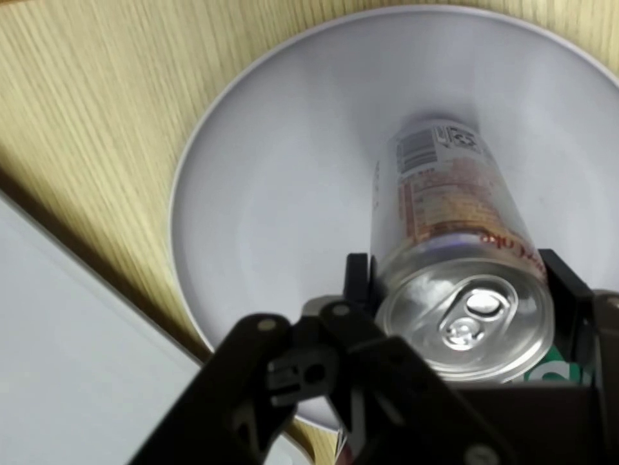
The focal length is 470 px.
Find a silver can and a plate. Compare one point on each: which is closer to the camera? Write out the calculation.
Silver can: pixel (456, 236), depth ~ 13.4 cm
Plate: pixel (282, 193), depth ~ 25.1 cm
Depths: 13.4 < 25.1
Answer: silver can
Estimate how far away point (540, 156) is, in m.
0.23
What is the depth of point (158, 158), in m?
0.25
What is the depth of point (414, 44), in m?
0.21
